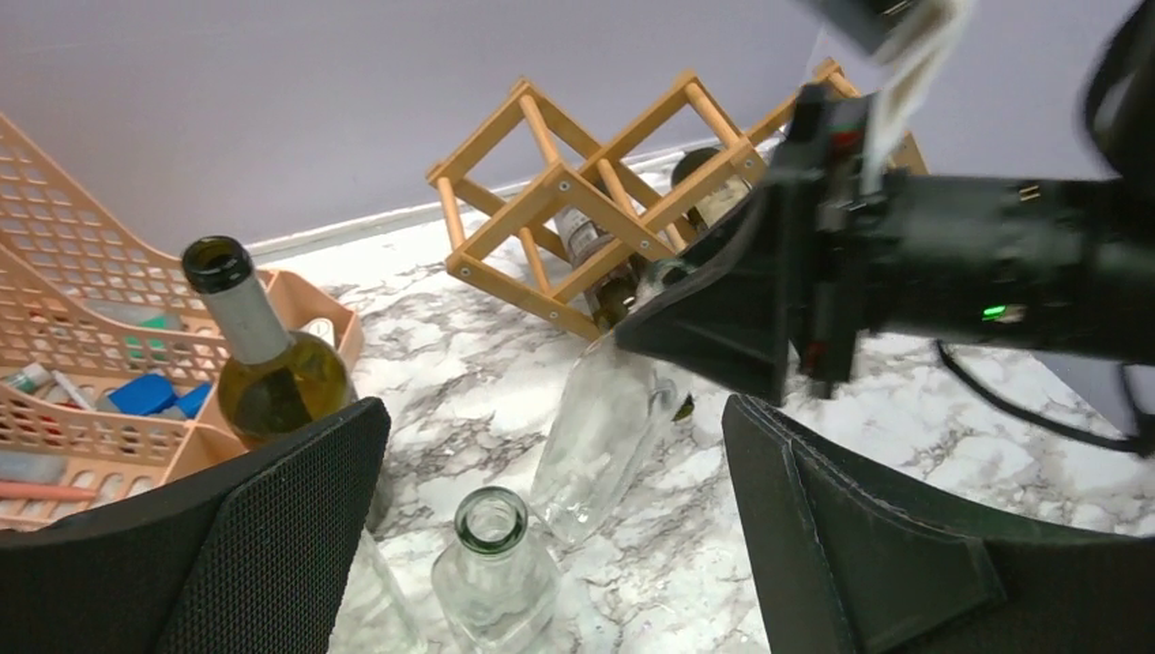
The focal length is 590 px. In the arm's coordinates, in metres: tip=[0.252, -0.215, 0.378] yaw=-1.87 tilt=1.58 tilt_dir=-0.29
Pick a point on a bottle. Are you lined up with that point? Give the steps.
Bottle: pixel (495, 568)
Going straight down, the gripper lands at: (529, 611)
Offset right in the picture ≈ -0.016 m
Offset up in the picture ≈ 0.002 m
Picture right, in the arm's axes = (cos(yaw), sin(yaw)) = (cos(-1.87), sin(-1.87)) = (-0.295, -0.956)
Picture up, in the arm's axes = (-sin(yaw), cos(yaw)) = (0.956, -0.295)
Move = offset right · picture right + offset up · picture up = -0.016 · (-0.295, -0.956) + 0.002 · (0.956, -0.295) = (0.007, 0.015) m
Target = tip + move = (0.252, -0.215) + (0.007, 0.015) = (0.259, -0.200) m
Length of the move = √(0.007² + 0.015²) = 0.017 m
Lined up (within 0.02 m)? 0.017 < 0.02, so yes
